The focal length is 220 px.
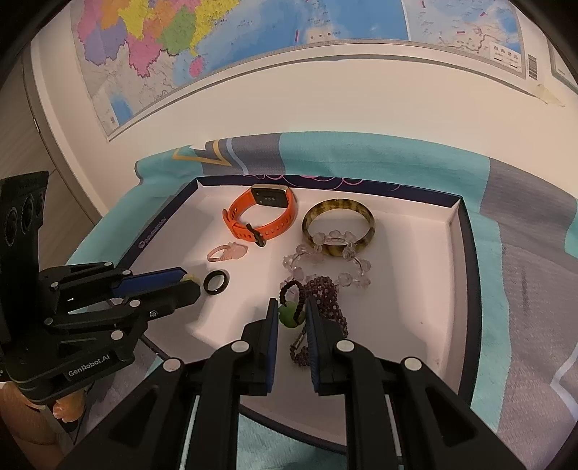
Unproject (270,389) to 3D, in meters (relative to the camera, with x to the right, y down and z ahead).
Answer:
(-0.007, 0.050, 0.069)

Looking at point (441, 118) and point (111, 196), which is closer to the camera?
point (441, 118)

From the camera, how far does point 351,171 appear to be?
0.782 ft

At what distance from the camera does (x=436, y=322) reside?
11.6cm

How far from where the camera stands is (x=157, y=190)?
35.9 centimetres

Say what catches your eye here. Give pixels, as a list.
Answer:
- dark beaded bracelet (325, 297)

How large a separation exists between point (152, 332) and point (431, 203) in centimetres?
26.4

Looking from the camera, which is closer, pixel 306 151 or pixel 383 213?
pixel 383 213

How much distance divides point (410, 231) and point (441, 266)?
0.135 ft

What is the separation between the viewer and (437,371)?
9.6 centimetres

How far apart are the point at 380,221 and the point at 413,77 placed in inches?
6.19

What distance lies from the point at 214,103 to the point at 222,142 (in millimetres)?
65

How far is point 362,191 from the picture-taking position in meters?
0.184

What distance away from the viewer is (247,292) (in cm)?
16.4

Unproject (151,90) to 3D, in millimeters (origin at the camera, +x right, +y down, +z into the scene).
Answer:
(-258, -298, 270)

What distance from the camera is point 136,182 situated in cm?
55.2

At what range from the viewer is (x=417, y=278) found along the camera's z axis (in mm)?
139

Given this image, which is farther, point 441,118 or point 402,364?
point 441,118
